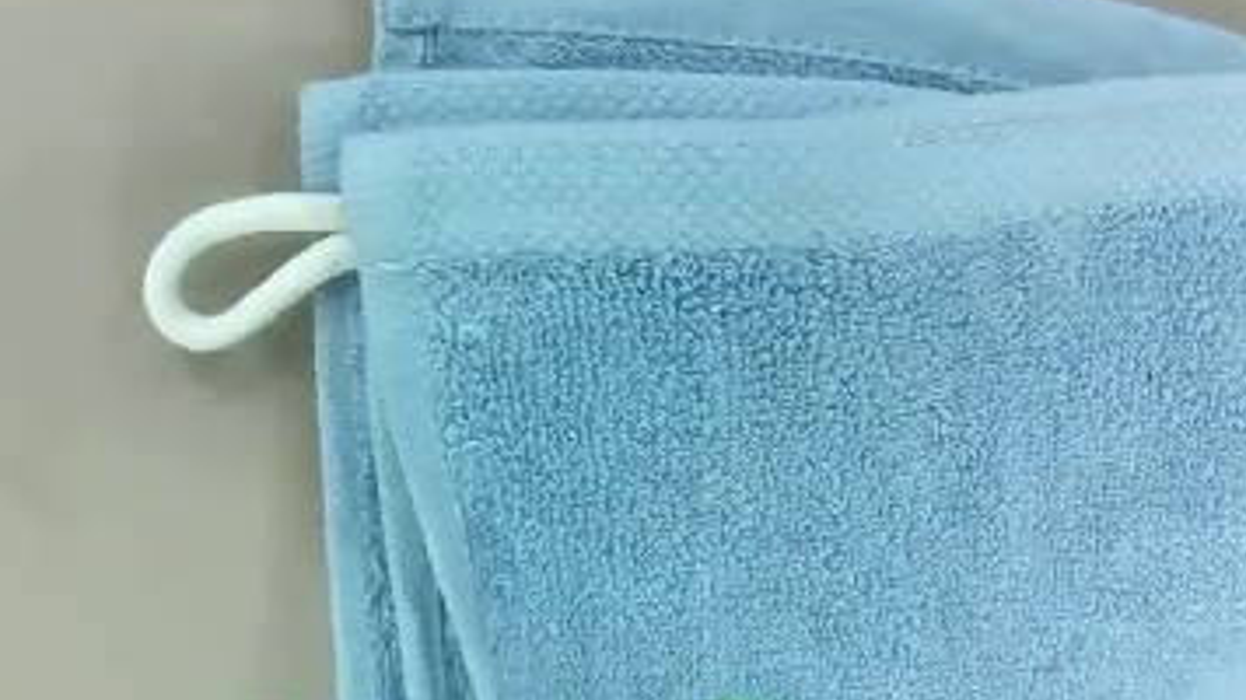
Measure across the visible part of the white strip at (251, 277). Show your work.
Physical span ≈ 1.9 cm
Edges: (227, 205), (267, 324)
Apparent span = √((267 - 227)² + (324 - 205)²) = 126 px
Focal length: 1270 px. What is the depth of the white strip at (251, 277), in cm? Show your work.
Distance = focal length × physical span / apparent span = 1270 × 1.9 / 126 = 19.2 cm
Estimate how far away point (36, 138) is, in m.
0.185
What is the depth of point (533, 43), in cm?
17.9
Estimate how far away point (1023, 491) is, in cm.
18.4
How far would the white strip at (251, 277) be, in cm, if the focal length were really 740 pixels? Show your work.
Distance = focal length × physical span / apparent span = 740 × 1.9 / 126 = 11.2 cm
